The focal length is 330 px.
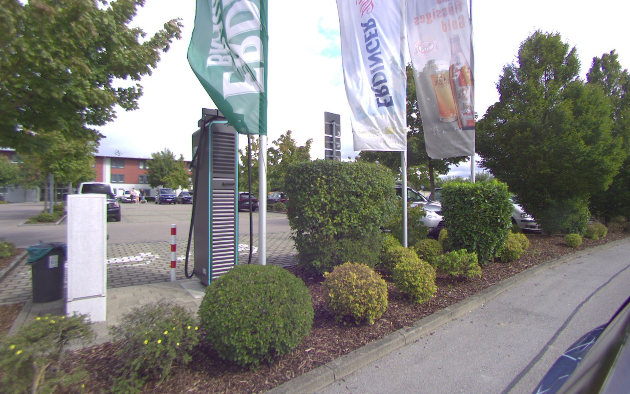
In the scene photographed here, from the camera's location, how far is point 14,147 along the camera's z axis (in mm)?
6316

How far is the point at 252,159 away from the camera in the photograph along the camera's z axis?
2631 cm

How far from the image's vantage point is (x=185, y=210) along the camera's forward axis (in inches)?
944

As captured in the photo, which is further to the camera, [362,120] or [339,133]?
[339,133]

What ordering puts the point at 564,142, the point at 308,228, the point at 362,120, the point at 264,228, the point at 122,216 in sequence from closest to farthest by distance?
1. the point at 264,228
2. the point at 308,228
3. the point at 362,120
4. the point at 564,142
5. the point at 122,216

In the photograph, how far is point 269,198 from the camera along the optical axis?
3722mm

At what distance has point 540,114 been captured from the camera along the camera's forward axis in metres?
8.66

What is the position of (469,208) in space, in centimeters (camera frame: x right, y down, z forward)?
(282, 27, 579)

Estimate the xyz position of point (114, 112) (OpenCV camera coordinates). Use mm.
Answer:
(-4956, -1961, 8212)

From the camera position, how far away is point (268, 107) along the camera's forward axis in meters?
3.81

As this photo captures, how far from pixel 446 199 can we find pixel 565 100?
5.26 meters

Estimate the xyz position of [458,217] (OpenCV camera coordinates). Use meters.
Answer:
(2.67, 0.43, 5.90)

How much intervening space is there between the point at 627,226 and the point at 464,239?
12.4m

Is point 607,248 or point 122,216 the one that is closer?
point 607,248

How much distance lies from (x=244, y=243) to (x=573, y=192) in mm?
9233

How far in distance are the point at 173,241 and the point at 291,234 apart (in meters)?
1.82

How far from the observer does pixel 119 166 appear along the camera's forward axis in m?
65.0

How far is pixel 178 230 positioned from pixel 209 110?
1924 mm

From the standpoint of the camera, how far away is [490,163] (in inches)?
382

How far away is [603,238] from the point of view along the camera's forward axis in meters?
9.97

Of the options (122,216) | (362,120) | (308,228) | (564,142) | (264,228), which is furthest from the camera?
(122,216)

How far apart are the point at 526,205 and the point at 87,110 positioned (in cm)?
1218

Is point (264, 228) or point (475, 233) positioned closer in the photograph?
point (264, 228)
